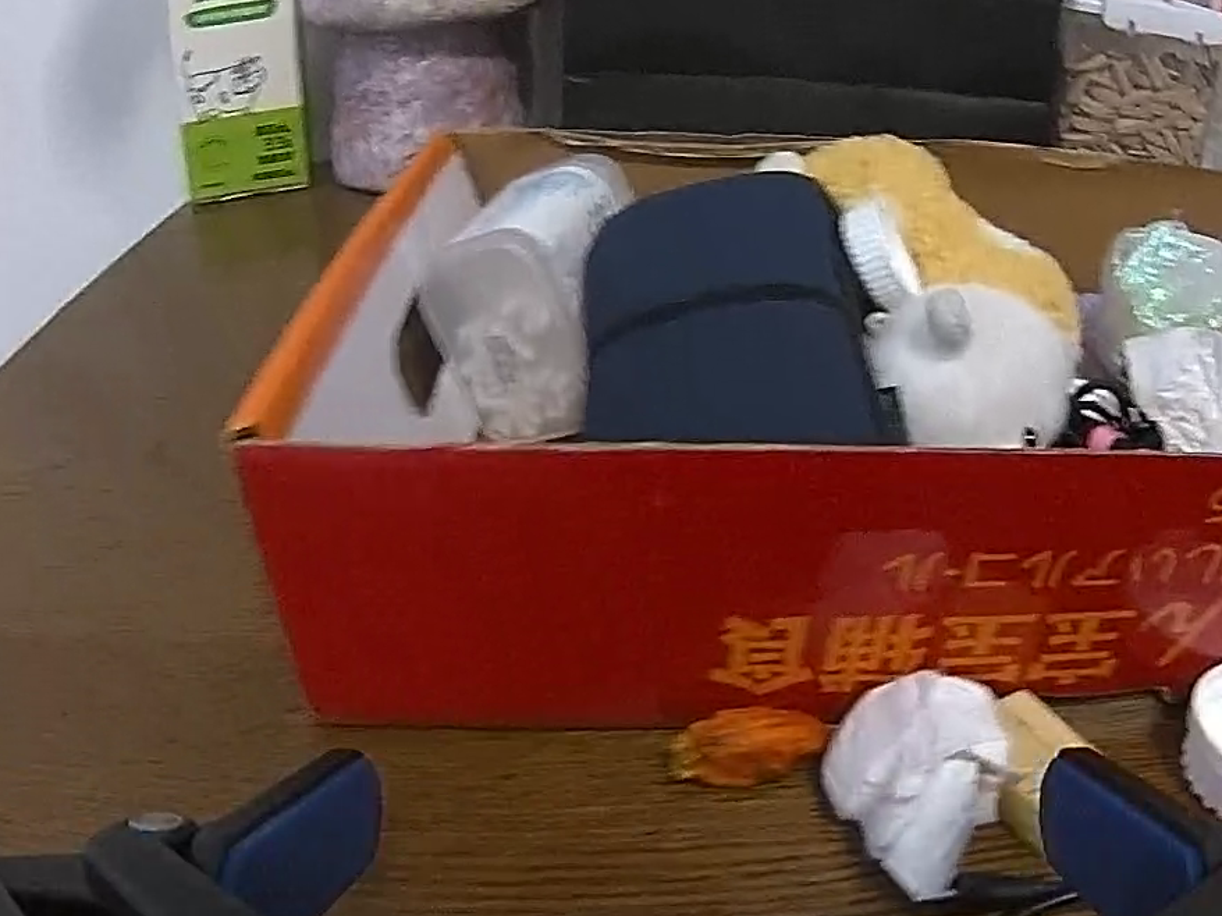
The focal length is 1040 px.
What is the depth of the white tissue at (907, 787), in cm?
18.5
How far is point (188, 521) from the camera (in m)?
0.271
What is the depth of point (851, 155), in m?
0.298
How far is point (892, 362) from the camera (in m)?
0.244
